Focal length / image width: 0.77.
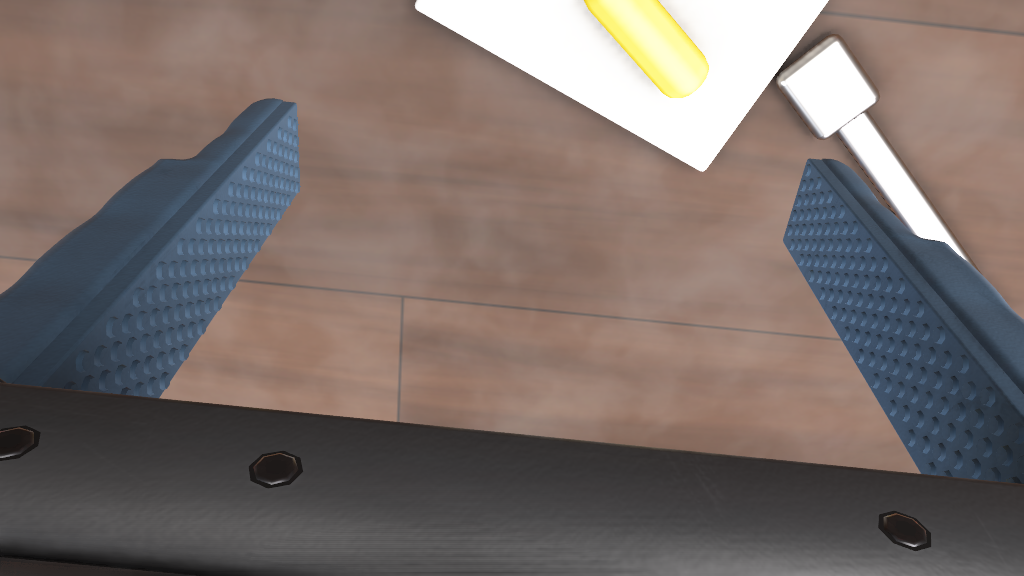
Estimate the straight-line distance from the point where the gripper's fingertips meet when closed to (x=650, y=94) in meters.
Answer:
0.116

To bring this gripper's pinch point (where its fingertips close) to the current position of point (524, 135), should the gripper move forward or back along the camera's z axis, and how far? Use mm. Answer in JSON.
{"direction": "forward", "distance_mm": 115}

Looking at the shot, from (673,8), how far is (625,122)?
0.147 ft

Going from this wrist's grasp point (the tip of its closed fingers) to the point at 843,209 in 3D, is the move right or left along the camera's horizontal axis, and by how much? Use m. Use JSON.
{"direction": "right", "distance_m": 0.064}

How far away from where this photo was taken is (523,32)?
29.3cm

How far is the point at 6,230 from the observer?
1.142 feet

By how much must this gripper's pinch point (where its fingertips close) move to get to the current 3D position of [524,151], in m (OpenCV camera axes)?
(-0.004, -0.026, 0.118)

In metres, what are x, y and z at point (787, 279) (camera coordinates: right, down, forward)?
(0.121, -0.004, 0.350)

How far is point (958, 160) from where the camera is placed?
0.322 metres

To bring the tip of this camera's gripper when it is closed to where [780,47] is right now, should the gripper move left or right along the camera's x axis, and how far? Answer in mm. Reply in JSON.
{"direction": "right", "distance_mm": 90}

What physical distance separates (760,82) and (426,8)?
0.128 metres

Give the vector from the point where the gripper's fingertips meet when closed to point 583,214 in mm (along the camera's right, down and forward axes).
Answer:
(21, -2, 132)

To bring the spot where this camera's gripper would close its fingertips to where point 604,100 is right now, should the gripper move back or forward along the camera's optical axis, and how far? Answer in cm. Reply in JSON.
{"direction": "forward", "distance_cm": 9.9}

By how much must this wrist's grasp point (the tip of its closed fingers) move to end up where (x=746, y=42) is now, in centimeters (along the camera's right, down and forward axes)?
(7.7, -6.1, 8.7)

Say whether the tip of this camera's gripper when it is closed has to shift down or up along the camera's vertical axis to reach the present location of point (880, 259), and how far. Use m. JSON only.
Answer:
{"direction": "down", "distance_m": 0.024}

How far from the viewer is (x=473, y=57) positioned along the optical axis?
30.6 cm

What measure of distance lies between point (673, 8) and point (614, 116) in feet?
0.146

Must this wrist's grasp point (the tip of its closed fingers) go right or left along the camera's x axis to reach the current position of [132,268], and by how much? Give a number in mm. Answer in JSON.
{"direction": "left", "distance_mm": 68}

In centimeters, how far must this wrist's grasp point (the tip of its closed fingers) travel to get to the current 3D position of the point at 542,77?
10.8

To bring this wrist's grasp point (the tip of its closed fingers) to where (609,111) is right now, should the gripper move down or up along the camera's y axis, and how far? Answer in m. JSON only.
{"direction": "up", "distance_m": 0.039}
